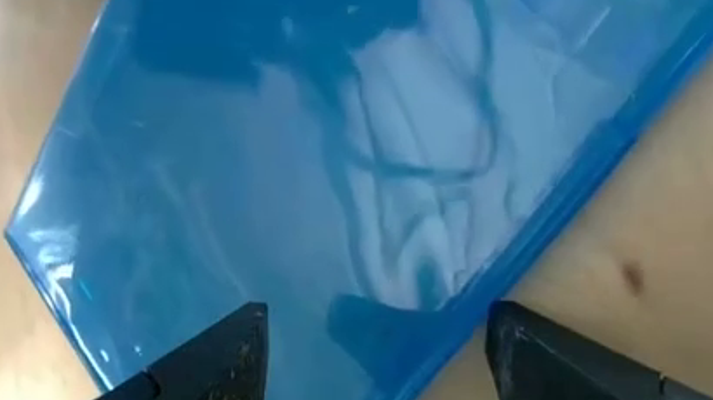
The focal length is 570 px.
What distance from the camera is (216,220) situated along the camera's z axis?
0.142 metres

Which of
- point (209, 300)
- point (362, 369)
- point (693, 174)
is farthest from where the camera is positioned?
point (209, 300)

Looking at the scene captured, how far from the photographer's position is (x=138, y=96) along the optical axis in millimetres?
159

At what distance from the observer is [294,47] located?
133 mm

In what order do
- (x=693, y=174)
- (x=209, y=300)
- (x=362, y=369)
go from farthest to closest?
(x=209, y=300)
(x=362, y=369)
(x=693, y=174)

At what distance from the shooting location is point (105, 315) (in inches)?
6.37

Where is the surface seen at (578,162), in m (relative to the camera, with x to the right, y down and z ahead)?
(0.039, -0.006, 0.103)

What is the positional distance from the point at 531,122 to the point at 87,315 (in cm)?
13.8

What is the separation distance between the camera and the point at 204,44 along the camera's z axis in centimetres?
14.7

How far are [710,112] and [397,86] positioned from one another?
0.181 ft

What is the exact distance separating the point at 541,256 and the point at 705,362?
30 mm

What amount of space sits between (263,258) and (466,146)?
5.5 centimetres

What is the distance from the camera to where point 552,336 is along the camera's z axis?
0.283 feet

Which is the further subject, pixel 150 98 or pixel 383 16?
pixel 150 98

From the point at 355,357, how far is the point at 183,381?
0.188ft

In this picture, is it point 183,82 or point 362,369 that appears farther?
point 183,82

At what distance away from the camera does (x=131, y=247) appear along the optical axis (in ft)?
0.516

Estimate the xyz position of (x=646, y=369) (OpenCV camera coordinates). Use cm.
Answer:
(3.7, 2.2, 7.5)

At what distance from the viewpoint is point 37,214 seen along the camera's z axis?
0.594ft

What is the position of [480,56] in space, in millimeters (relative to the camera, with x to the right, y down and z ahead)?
(24, -27, 112)

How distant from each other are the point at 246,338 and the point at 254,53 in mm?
79

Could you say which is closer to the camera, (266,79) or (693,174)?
(693,174)

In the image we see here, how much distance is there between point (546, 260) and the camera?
0.106m
